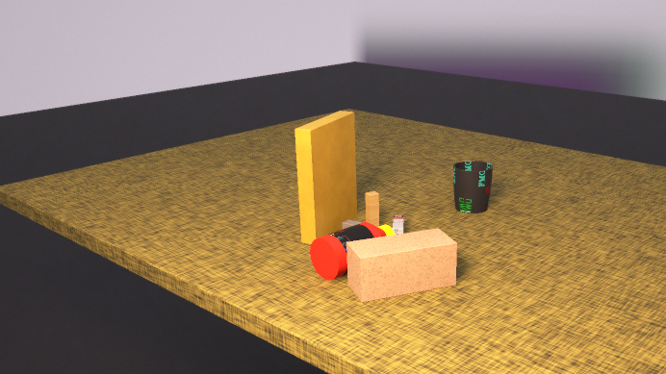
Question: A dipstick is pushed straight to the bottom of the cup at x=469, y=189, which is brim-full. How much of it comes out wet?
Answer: About 0.063 metres

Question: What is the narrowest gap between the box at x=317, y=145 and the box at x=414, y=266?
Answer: About 0.137 metres

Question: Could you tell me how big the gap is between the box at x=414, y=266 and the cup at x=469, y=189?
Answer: About 0.214 metres

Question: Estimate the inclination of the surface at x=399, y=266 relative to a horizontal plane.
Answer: About 90 degrees

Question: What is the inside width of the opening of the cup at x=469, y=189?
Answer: About 0.057 metres

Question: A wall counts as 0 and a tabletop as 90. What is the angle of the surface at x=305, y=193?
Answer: About 0 degrees

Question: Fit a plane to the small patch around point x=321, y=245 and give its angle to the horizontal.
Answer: About 89 degrees

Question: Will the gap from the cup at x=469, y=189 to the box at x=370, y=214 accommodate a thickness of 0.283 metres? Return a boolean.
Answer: False

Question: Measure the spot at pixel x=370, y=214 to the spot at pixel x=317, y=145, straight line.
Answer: About 0.141 metres

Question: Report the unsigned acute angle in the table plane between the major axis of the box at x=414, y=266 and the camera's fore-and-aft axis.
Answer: About 74 degrees

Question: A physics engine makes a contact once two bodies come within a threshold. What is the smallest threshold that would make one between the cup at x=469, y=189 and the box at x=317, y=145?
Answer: About 0.155 metres

